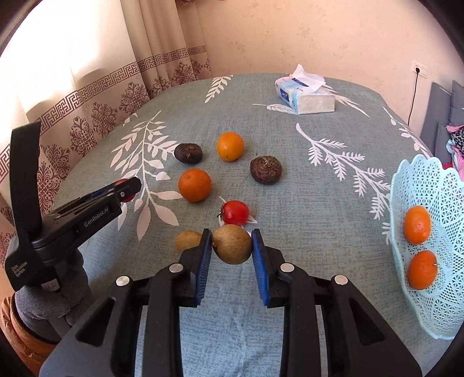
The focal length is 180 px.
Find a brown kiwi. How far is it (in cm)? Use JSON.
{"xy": [231, 240], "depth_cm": 10.7}
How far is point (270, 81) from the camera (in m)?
0.43
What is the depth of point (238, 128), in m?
0.30
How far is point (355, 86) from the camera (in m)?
0.37
